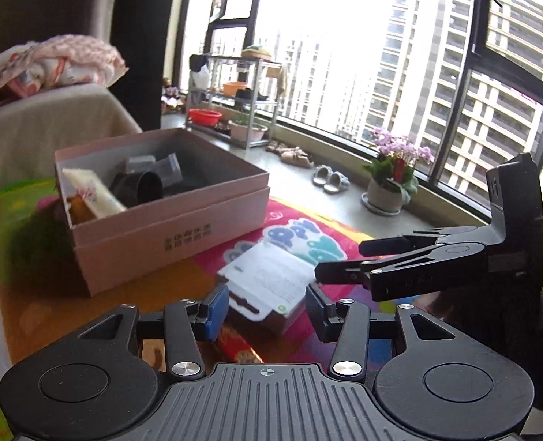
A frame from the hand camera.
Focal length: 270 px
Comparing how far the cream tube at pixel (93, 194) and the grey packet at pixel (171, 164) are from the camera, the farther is the grey packet.
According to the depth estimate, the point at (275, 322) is 187 mm from the camera.
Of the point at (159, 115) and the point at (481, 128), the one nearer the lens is the point at (159, 115).
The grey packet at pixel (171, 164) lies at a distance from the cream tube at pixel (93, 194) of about 115 mm.
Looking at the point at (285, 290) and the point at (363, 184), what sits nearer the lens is the point at (285, 290).
